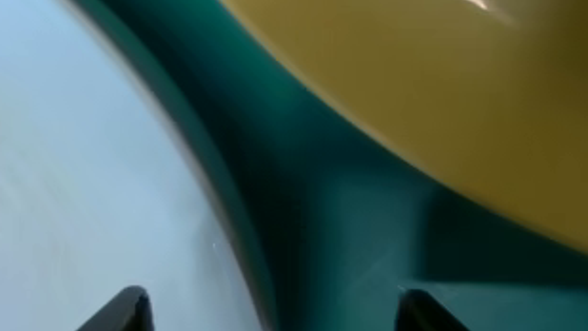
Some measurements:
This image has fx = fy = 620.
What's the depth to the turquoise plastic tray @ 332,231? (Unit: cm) Approximately 10.8cm
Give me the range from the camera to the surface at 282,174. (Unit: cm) Approximately 10.6cm
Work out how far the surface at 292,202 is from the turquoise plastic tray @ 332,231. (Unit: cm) Approximately 0.8cm
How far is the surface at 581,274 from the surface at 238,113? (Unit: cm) Approximately 5.9cm
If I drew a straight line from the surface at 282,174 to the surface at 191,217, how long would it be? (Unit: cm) Approximately 1.8cm
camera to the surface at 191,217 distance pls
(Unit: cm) Approximately 11.0cm
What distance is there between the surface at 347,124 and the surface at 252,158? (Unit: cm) Approximately 1.8cm
